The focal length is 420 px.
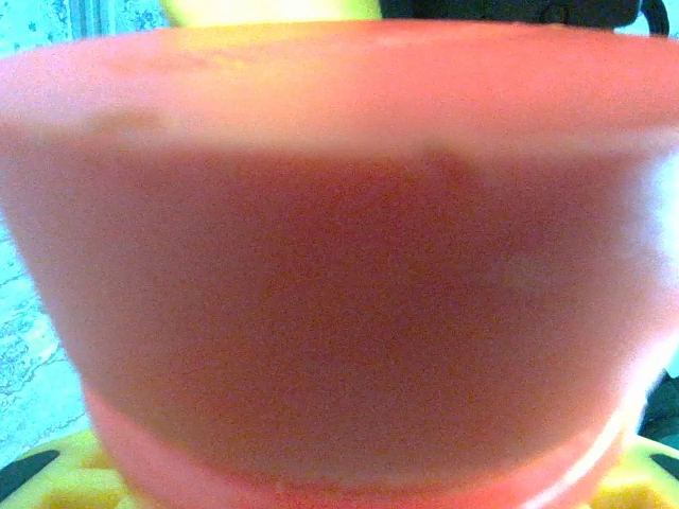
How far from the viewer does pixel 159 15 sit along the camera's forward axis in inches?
22.74

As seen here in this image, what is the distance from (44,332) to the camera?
1.132ft

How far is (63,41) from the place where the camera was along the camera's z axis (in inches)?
22.69

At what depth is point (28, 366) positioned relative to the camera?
32.3 cm

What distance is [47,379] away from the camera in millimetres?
321

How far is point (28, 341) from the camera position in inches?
13.21
